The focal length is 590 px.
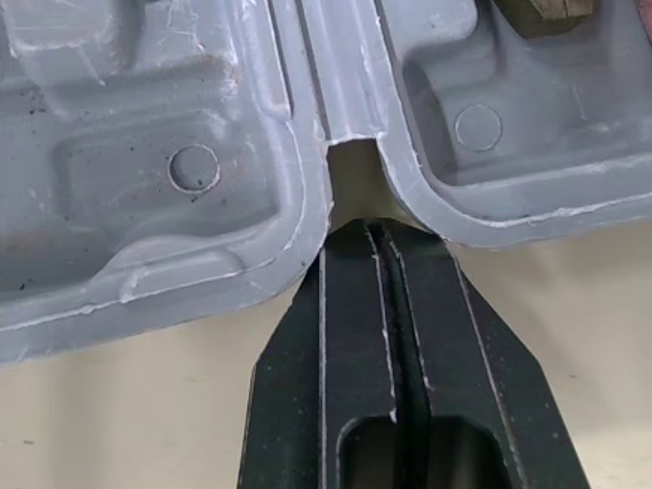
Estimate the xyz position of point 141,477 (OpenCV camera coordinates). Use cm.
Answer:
(-3.5, 4.4, 11.2)

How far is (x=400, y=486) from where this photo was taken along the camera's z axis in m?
0.064

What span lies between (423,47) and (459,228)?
0.100 ft

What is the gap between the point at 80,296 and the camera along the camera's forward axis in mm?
80

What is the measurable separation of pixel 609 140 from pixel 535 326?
0.037m

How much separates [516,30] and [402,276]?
0.057 metres

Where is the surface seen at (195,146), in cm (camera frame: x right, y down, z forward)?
(-2.4, -1.8, 10.4)

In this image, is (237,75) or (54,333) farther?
(237,75)

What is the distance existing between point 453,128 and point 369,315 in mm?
49

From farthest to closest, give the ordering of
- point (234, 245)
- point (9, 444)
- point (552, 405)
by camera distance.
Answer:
point (9, 444)
point (234, 245)
point (552, 405)

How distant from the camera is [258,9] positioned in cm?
8.6

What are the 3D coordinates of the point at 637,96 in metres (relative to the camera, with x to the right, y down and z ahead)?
(0.056, -0.027, 0.104)

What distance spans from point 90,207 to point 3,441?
4.7 centimetres

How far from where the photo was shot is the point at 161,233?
3.98 inches

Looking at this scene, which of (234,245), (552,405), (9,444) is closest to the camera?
(552,405)

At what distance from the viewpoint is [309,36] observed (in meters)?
0.086

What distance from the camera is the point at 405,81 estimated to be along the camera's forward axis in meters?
0.097

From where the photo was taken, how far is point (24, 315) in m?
0.079

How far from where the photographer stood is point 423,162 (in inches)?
3.40

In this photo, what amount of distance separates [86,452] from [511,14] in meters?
0.112

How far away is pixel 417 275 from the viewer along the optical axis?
0.074 metres

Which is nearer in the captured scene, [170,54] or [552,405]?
[552,405]
